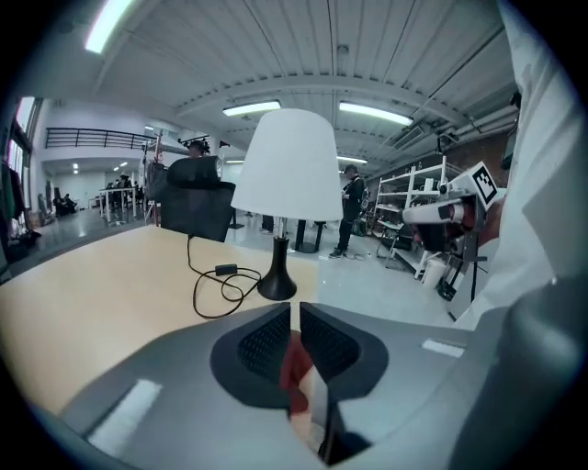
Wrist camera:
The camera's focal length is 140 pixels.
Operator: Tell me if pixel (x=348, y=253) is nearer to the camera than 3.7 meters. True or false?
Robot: true
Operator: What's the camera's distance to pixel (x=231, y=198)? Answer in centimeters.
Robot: 64.0 centimeters
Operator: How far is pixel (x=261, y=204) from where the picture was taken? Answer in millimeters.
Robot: 177 millimeters
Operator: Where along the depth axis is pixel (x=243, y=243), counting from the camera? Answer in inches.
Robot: 101.2 inches
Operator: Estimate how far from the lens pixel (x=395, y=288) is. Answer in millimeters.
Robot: 1631 millimeters
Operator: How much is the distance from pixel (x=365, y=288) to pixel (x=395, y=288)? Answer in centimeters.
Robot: 51.1 centimeters
